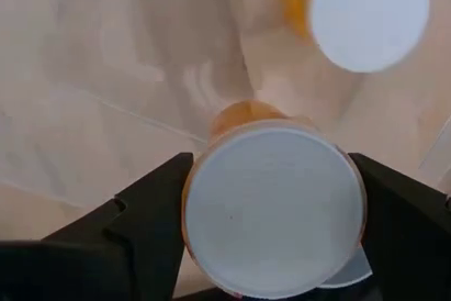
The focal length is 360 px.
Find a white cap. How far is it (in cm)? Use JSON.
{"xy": [273, 208], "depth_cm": 8.7}
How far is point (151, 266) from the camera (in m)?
0.070
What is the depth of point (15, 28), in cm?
18.9
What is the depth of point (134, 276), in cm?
6.1
